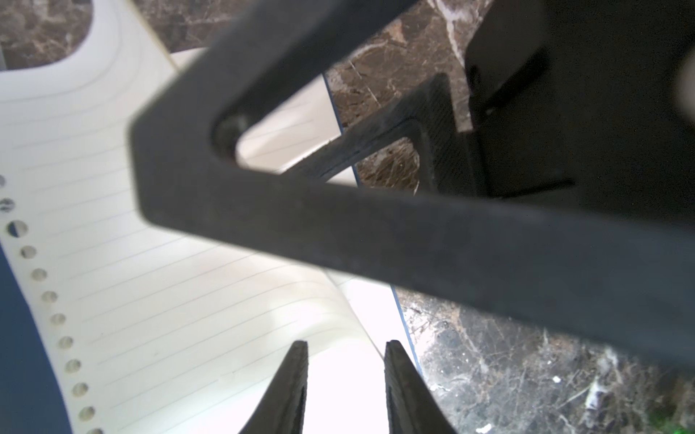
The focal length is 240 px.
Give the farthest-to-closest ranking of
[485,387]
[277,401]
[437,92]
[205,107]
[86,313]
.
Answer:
1. [485,387]
2. [86,313]
3. [437,92]
4. [277,401]
5. [205,107]

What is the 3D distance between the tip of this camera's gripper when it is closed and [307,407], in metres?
0.053

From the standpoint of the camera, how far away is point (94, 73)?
117 mm

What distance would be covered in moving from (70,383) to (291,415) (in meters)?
0.113

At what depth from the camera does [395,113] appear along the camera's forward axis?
3.56 inches

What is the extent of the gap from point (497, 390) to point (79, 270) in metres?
0.227

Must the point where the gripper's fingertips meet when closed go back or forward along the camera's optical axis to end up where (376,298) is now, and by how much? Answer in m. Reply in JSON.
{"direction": "forward", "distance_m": 0.039}

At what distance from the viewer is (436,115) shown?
8.9cm

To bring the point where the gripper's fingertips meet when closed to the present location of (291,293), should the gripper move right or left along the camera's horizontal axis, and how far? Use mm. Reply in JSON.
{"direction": "left", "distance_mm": 28}

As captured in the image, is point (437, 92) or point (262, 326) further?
point (262, 326)

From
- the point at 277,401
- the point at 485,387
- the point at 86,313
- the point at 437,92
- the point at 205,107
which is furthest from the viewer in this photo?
the point at 485,387

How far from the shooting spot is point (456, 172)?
0.285 ft

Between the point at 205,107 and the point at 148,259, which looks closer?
the point at 205,107

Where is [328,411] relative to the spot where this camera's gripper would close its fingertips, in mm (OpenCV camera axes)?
(-9, 44, 31)

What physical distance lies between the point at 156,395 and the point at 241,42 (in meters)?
0.147

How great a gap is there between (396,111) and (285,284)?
0.093 metres

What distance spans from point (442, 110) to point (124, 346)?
0.544 ft

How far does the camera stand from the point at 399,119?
90 millimetres

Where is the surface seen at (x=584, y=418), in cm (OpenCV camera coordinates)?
(15.4, 12.2, 15.5)

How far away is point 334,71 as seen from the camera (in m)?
0.141

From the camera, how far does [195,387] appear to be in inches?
4.54

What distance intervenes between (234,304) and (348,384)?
0.071 m

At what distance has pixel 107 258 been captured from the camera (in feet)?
0.369

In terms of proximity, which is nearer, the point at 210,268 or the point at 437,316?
the point at 210,268

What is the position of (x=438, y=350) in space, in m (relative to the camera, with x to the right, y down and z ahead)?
(0.054, 0.073, 0.140)

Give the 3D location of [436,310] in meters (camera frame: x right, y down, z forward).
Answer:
(0.053, 0.051, 0.142)

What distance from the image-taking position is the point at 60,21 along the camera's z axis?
11.7 cm
